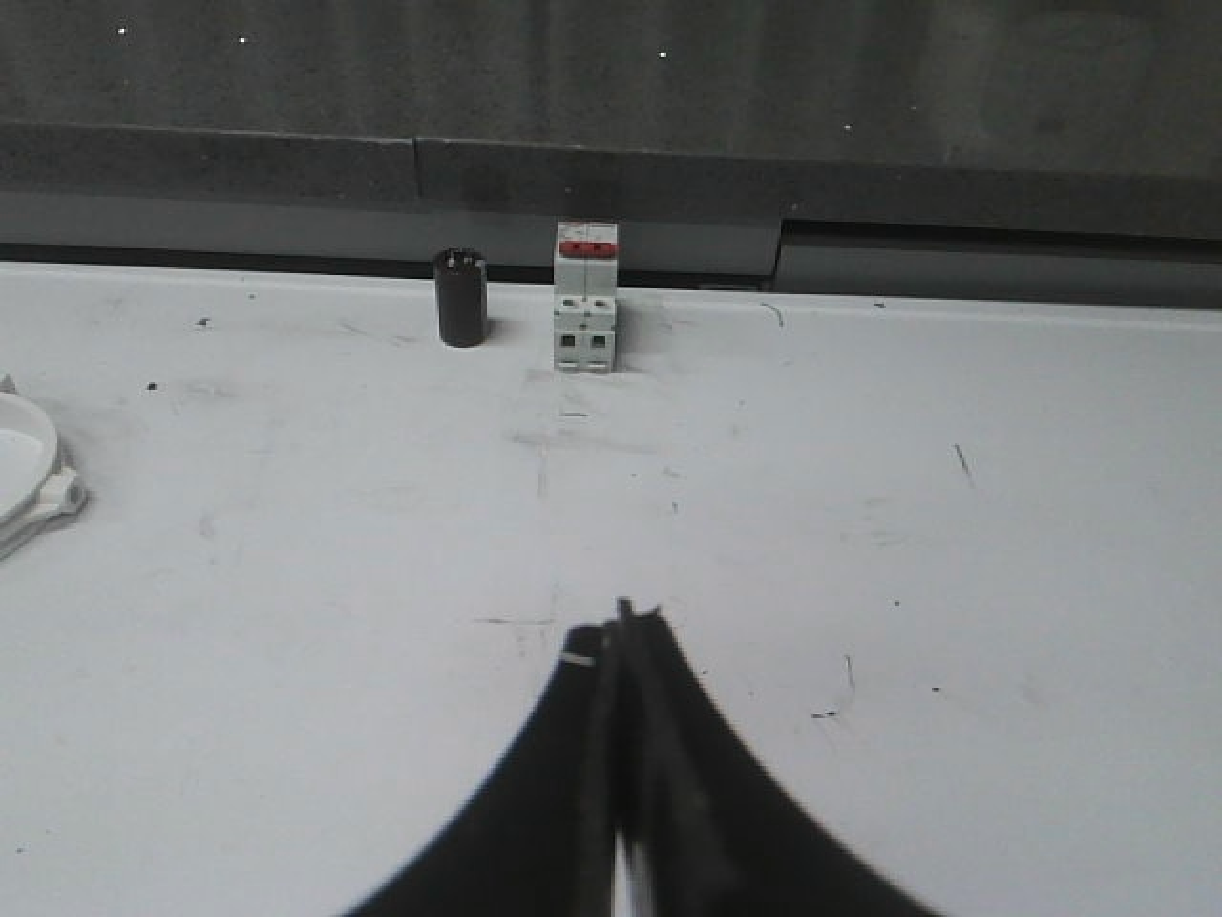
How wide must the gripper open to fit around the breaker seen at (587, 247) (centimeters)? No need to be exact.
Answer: about 3 cm
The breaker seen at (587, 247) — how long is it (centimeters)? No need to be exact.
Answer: about 8 cm
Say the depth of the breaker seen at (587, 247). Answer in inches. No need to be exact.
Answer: about 20 in
